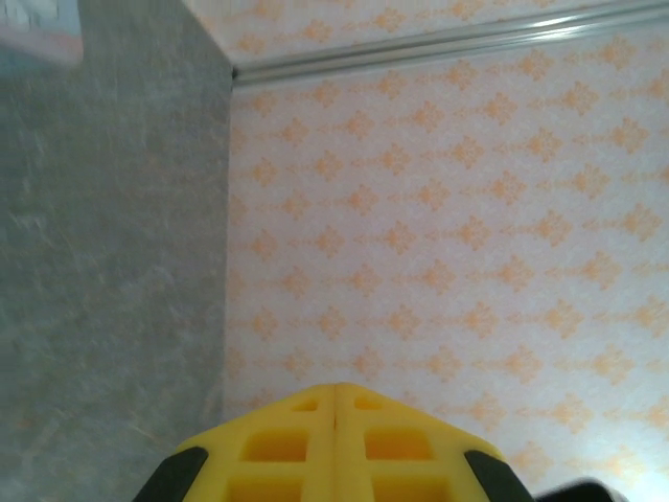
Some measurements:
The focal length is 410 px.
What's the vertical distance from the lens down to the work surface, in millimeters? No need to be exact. 317 millimeters
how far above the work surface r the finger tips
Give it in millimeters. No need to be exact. 296 millimeters
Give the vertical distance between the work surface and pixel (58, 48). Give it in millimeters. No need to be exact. 75 millimeters
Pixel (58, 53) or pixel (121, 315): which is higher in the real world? pixel (58, 53)
